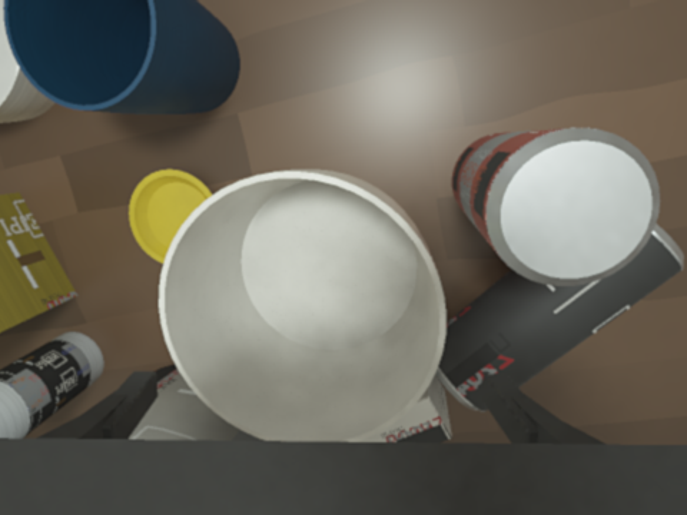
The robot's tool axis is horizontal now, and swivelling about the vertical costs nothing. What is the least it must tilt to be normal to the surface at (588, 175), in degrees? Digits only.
90
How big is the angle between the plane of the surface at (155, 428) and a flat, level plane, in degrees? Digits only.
84
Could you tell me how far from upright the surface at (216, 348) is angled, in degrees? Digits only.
3
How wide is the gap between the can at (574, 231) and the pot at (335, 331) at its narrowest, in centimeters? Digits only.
2.3
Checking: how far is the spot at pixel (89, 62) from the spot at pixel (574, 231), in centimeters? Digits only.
24.0
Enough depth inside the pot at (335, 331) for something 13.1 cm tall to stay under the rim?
no
